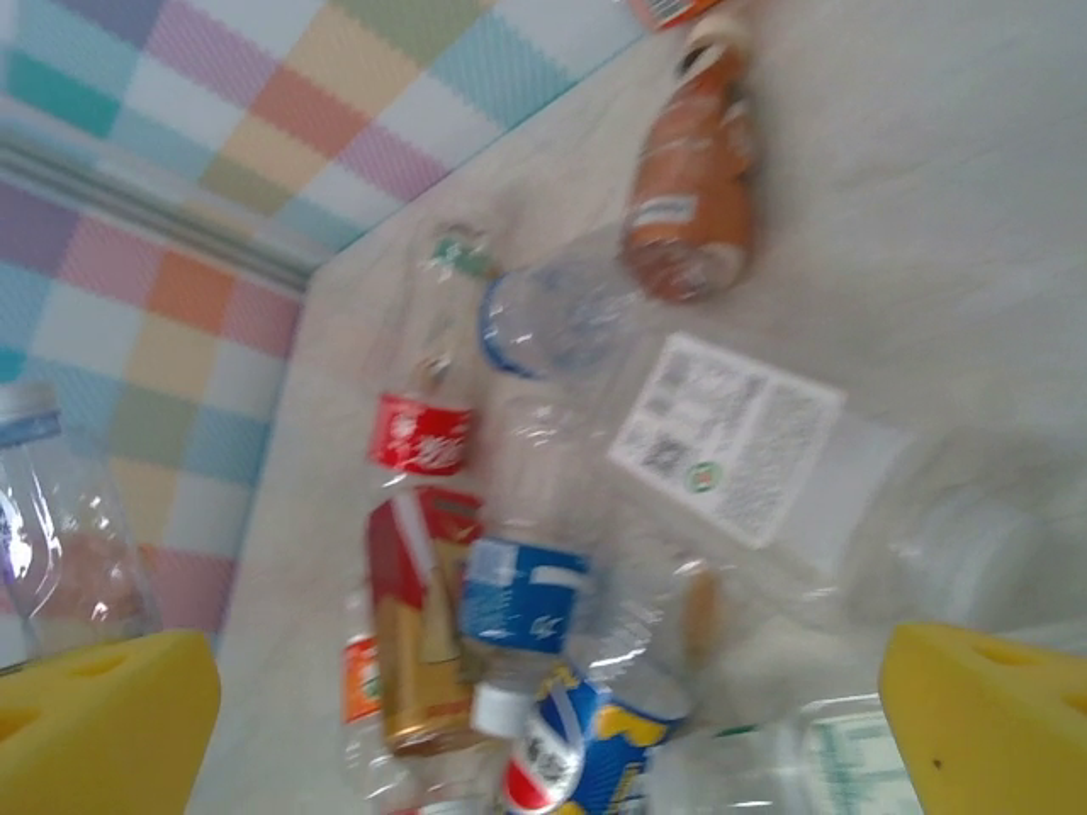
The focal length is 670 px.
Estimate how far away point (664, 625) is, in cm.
30.3
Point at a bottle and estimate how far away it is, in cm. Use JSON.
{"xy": [688, 204], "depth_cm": 29.8}
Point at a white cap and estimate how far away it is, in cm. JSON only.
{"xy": [500, 705], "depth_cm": 30.7}
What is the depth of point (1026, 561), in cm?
20.5
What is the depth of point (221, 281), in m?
0.845
